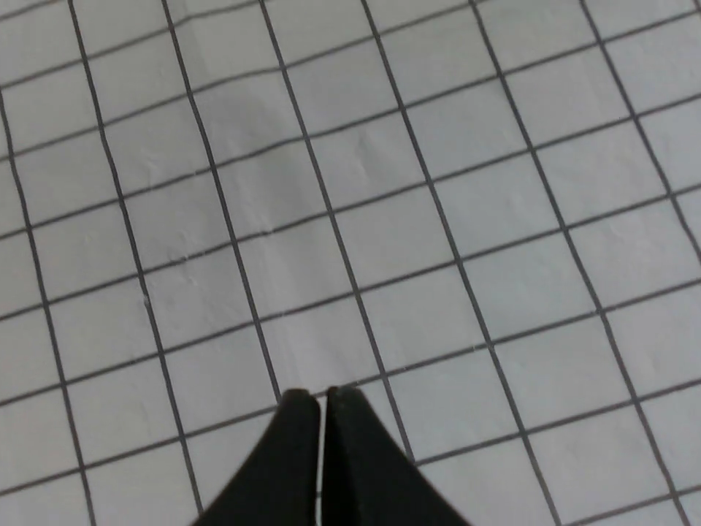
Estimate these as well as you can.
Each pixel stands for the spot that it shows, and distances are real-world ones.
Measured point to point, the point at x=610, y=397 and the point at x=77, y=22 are 30.8 centimeters apart.
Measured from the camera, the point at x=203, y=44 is 32.4 centimeters away.
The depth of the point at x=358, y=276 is 29.4 centimeters.
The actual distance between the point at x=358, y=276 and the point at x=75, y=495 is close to 15.8 centimeters.
